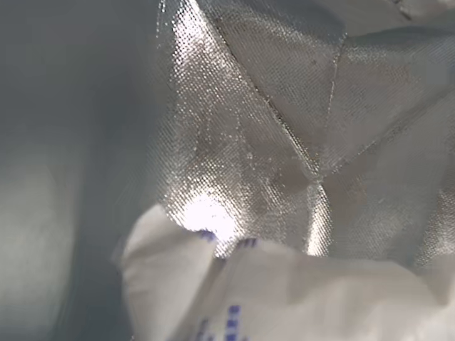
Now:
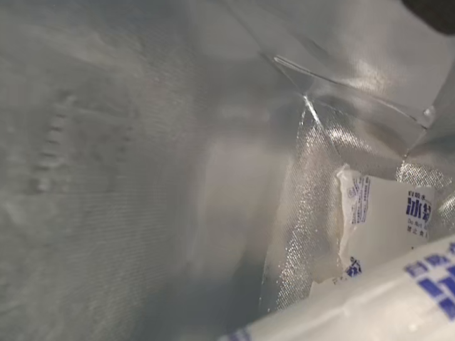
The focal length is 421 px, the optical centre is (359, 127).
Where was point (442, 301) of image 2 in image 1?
moved
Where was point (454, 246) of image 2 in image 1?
moved
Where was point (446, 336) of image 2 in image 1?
moved
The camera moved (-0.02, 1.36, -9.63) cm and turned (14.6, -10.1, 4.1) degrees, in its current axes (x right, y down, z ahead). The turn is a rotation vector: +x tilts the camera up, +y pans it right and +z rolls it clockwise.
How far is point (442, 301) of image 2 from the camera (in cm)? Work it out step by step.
In image 1: it moved, so can't triangulate
Estimated depth ≈ 6.5 cm
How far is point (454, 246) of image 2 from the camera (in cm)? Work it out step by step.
In image 1: it moved, so can't triangulate
Estimated depth ≈ 7.5 cm
